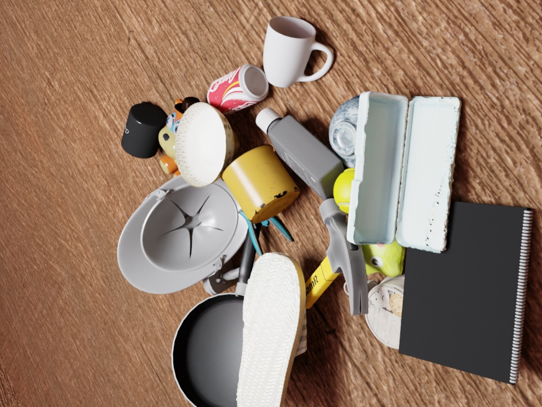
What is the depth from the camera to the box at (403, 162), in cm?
72.2
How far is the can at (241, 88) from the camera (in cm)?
95.7
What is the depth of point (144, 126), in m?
1.158
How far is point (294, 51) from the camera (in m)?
0.817
